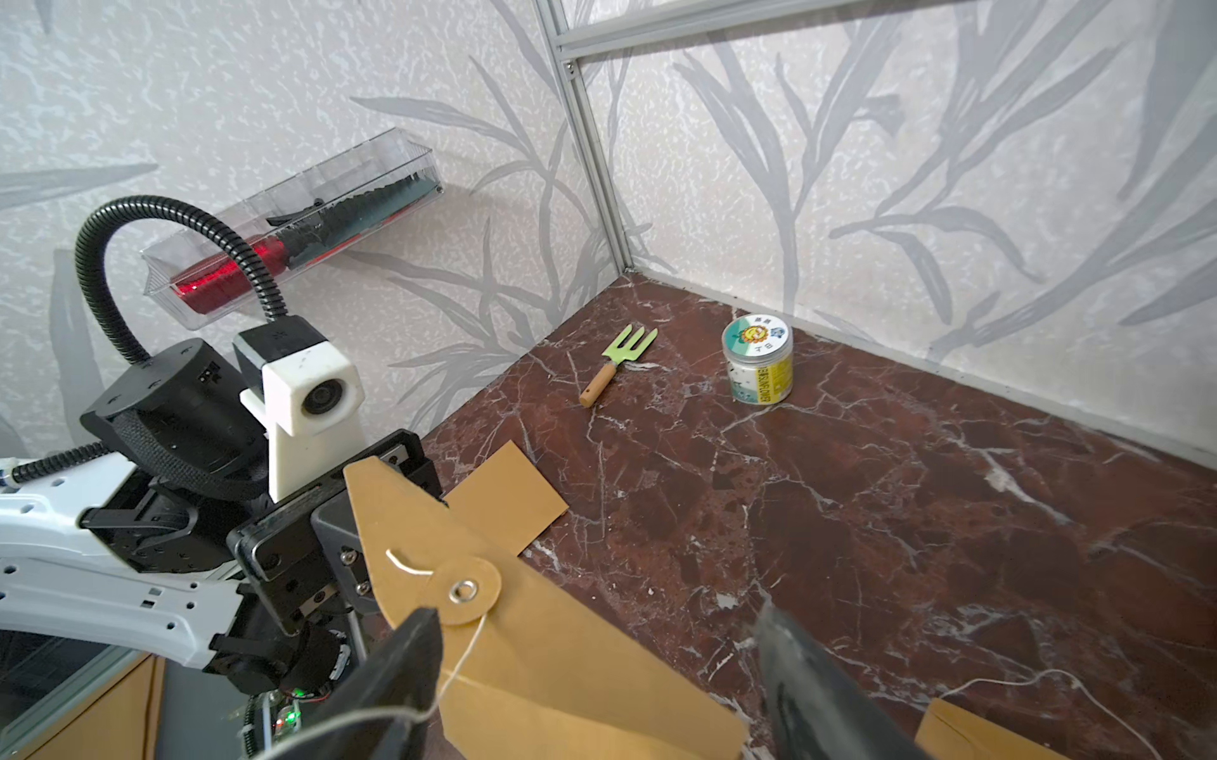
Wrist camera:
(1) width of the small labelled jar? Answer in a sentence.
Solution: The real width of the small labelled jar is roughly 7.7 cm.
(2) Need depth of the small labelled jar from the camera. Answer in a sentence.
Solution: The scene depth at the small labelled jar is 53.6 cm.
